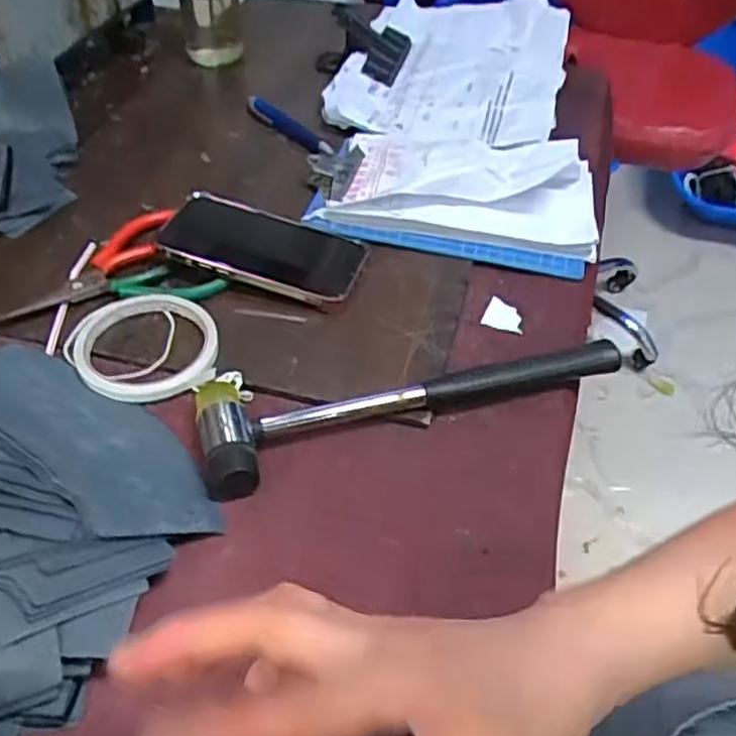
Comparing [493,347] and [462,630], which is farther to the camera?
[493,347]

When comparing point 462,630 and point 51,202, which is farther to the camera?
point 51,202

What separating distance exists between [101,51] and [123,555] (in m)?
0.578

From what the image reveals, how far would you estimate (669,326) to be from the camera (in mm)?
1575

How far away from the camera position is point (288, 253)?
605 mm

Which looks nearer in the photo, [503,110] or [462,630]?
[462,630]

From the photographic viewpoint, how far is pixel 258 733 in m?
0.215

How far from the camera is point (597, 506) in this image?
1.233 m

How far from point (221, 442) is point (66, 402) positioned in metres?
0.103

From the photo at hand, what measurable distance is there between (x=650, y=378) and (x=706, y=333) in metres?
0.198

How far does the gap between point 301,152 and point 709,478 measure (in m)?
0.941

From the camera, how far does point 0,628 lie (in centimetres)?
33.6

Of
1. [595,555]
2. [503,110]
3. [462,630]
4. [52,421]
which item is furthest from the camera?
[595,555]

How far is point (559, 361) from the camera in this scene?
18.78 inches

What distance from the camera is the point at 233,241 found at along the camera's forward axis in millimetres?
617

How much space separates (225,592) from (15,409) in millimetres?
157

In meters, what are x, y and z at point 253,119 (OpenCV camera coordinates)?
(-0.114, -0.248, 0.739)

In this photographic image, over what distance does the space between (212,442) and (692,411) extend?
4.015ft

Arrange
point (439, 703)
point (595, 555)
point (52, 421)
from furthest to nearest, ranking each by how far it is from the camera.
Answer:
point (595, 555) > point (52, 421) > point (439, 703)

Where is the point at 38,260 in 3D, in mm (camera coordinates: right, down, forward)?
(-254, -83, 571)

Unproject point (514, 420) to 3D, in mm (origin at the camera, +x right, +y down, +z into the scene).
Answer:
(93, 34, 474)

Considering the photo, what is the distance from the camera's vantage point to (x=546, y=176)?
0.598 m

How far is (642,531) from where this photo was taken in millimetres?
1205
